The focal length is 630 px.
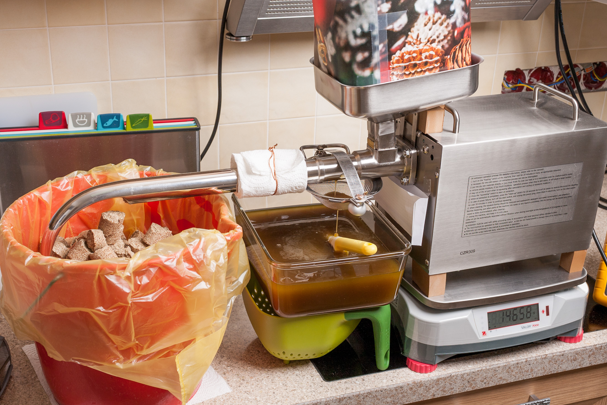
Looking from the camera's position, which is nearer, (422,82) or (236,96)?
(422,82)

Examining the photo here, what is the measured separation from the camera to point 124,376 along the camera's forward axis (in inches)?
32.4

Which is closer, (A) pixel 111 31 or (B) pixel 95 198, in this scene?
(B) pixel 95 198

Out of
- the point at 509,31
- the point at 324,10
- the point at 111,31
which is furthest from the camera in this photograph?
the point at 509,31

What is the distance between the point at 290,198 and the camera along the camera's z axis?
1.12 meters

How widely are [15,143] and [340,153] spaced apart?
0.65 m

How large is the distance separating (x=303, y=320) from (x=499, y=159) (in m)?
0.38

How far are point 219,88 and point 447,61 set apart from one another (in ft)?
2.16

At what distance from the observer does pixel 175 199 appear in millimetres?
1059

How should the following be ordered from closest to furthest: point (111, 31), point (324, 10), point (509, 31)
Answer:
point (324, 10) < point (111, 31) < point (509, 31)

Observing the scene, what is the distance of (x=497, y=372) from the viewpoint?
1.05 meters

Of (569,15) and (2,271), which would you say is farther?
(569,15)

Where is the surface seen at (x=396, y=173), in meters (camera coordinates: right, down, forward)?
(0.14, -0.04, 0.99)

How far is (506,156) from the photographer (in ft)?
3.11

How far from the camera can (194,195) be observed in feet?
3.01

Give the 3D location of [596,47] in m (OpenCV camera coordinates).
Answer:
(0.76, -0.40, 1.67)

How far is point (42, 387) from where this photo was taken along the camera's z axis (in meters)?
0.94

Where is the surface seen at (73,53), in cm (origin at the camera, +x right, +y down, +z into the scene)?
(-47, -30, 129)

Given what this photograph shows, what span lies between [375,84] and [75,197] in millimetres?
430

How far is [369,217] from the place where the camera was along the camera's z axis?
3.62ft

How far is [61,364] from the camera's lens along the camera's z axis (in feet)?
2.78

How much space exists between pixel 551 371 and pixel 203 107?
2.89 feet

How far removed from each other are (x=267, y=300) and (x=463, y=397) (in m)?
0.38
